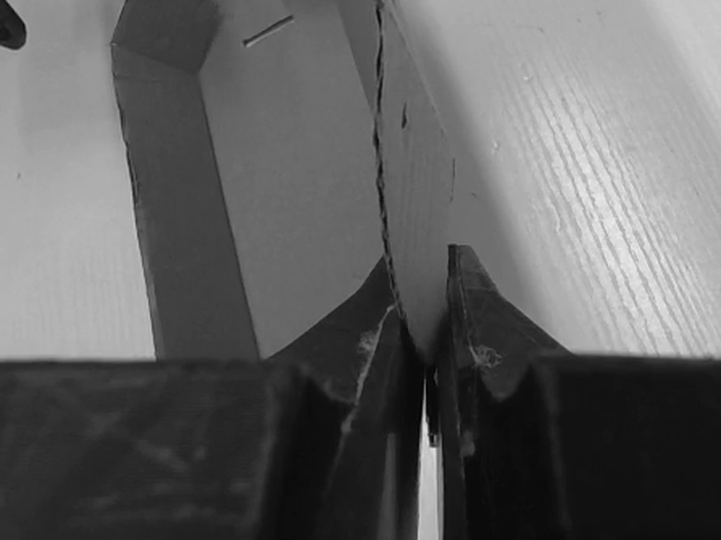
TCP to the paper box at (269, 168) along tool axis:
114 mm
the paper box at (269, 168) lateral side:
Left
